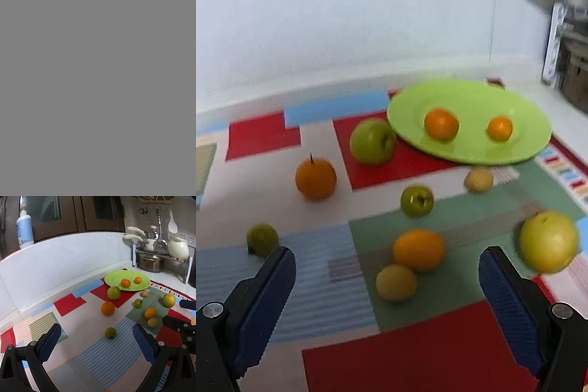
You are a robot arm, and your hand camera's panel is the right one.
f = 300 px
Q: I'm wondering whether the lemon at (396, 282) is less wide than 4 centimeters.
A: Yes.
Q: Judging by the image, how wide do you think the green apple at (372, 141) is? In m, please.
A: Approx. 0.051 meters.
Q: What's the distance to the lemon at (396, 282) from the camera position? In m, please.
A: Approx. 0.190 meters.
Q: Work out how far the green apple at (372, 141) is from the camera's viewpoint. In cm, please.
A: Approx. 30.1 centimeters.
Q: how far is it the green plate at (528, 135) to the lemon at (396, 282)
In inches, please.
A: Approx. 10.4 inches.
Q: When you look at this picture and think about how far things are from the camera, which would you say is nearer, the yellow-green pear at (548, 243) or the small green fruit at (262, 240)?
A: The yellow-green pear.
